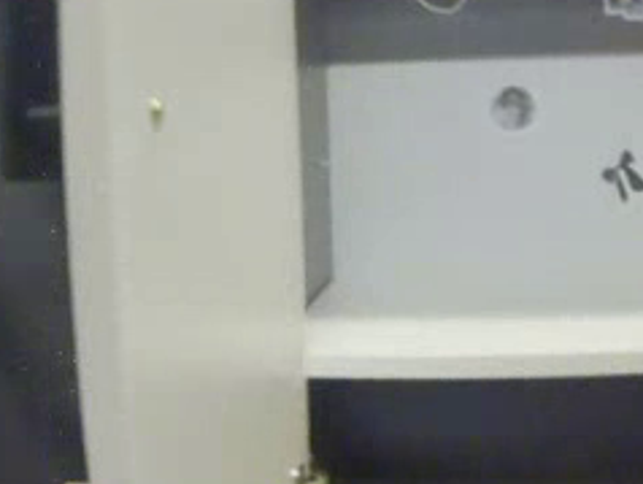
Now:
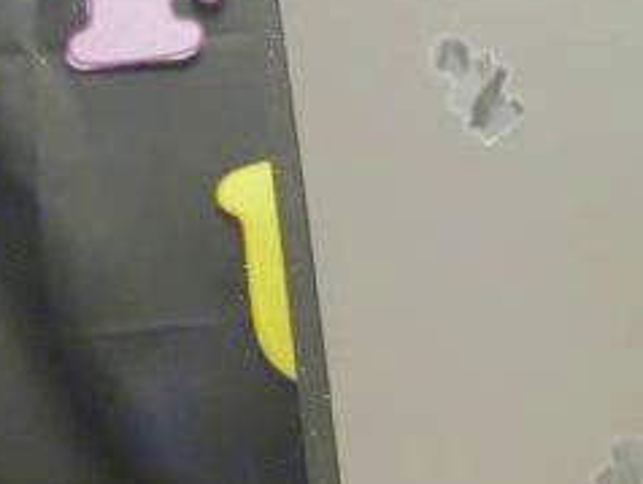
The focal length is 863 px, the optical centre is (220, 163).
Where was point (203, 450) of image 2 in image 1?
hidden
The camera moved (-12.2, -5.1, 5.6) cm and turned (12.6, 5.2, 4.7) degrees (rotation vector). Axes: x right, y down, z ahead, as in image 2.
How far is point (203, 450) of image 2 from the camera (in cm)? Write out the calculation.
Same point in image 1: hidden, so can't triangulate
Depth ≈ 89.3 cm
